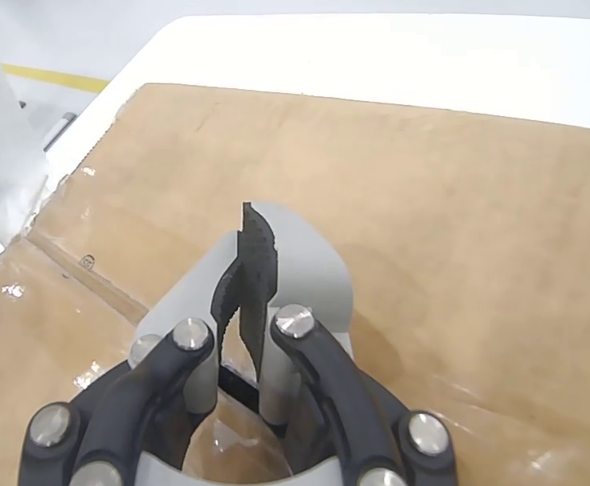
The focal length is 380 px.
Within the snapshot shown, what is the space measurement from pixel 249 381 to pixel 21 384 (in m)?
0.097

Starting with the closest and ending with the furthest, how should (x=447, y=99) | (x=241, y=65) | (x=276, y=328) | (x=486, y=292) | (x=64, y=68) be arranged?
(x=276, y=328) → (x=486, y=292) → (x=447, y=99) → (x=241, y=65) → (x=64, y=68)

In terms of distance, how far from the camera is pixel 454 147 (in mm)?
132

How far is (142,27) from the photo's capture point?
213.2 centimetres

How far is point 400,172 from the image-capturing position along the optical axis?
0.440 ft

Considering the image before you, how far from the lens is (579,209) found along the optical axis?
0.357 ft

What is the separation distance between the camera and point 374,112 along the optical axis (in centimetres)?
15.1

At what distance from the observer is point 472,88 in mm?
352

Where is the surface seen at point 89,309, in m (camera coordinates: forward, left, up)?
(0.148, 0.085, -0.028)

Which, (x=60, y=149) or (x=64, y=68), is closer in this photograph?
(x=60, y=149)

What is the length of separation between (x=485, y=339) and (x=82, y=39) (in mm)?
3099

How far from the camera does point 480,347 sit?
0.331 feet

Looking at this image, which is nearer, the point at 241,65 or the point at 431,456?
the point at 431,456

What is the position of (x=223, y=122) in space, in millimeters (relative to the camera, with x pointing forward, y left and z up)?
(181, 36, 58)

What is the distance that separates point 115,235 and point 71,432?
118mm

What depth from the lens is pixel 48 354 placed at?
14.3 centimetres

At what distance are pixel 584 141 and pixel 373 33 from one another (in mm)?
384

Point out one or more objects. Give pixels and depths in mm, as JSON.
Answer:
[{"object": "box", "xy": [509, 212], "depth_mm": 115}]
